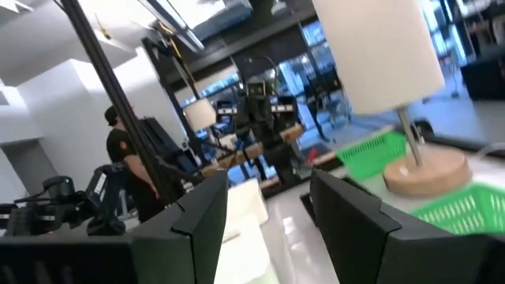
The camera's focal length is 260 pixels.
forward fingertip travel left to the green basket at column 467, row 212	0.185 m
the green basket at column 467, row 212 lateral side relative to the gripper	right
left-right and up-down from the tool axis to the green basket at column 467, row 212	0.274 m to the right, then 0.149 m down
